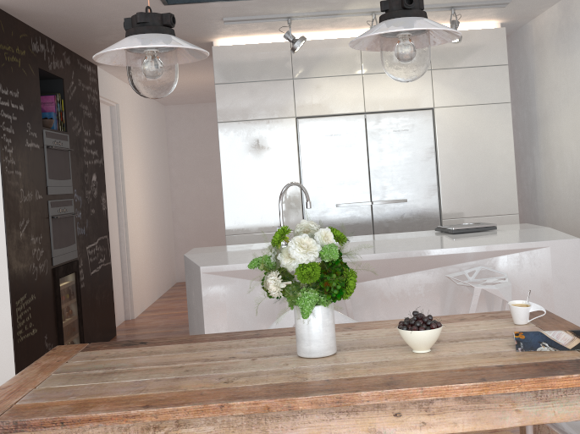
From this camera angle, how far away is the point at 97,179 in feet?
22.2

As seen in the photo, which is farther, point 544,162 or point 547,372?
point 544,162

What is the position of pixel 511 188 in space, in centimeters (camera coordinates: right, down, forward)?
(181, -23, 607)

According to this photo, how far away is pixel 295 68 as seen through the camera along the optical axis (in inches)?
237

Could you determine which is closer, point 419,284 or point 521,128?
point 419,284

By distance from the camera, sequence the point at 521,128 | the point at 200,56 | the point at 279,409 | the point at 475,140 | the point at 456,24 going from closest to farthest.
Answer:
the point at 279,409, the point at 200,56, the point at 456,24, the point at 475,140, the point at 521,128

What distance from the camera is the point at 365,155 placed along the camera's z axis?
6.07 m

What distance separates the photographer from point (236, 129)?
19.9 ft

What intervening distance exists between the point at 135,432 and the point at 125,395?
0.14 metres

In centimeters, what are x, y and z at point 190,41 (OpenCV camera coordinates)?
(-81, -143, 609)

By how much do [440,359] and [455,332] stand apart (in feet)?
1.21

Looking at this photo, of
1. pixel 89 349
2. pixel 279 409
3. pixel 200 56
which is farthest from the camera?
pixel 89 349

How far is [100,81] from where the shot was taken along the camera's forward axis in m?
7.09

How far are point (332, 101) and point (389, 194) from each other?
887 mm

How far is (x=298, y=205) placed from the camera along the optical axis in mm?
6085

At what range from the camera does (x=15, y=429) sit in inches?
79.5

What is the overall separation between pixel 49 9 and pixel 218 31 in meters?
1.40

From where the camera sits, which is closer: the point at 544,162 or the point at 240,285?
the point at 240,285

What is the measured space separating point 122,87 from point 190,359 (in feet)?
19.5

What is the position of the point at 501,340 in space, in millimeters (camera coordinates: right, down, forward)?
(696, 406, 2464)

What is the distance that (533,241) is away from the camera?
4177mm

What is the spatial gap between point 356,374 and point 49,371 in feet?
3.45

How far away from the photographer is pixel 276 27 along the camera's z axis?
227 inches
